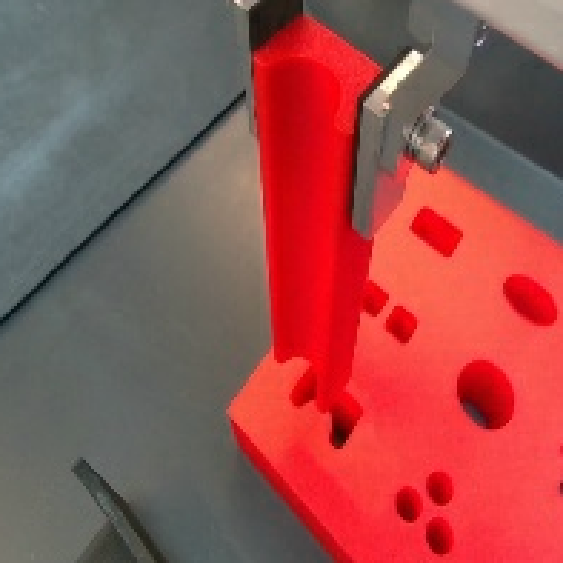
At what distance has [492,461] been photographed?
26.0 cm

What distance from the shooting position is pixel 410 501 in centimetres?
26.2

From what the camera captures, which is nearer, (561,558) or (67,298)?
(561,558)

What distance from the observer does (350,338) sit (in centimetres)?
19.7

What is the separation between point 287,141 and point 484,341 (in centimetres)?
21.3

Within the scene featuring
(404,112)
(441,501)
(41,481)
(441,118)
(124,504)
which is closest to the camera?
(404,112)

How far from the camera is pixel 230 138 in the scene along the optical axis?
1.496 ft

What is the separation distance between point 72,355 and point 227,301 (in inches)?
4.96

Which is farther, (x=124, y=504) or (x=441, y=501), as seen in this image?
(x=124, y=504)

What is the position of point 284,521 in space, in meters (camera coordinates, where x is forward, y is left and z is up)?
(0.301, -0.002, -0.119)

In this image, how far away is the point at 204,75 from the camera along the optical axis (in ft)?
1.509

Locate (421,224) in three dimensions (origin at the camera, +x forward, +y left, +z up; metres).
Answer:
(0.350, -0.112, 0.034)

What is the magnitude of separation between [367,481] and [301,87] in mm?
190

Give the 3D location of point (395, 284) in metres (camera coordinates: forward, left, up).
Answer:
(0.315, -0.081, -0.001)

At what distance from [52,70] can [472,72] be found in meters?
0.392

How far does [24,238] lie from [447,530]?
0.365 meters

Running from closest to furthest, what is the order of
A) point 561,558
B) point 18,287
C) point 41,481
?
1. point 561,558
2. point 41,481
3. point 18,287

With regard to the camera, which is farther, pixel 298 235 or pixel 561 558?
pixel 561 558

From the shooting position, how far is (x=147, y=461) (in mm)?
323

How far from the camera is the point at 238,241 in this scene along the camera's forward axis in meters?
0.401

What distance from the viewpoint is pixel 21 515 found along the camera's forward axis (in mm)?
313

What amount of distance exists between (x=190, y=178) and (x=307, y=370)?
214 mm

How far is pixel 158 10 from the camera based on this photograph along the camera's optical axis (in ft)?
1.443
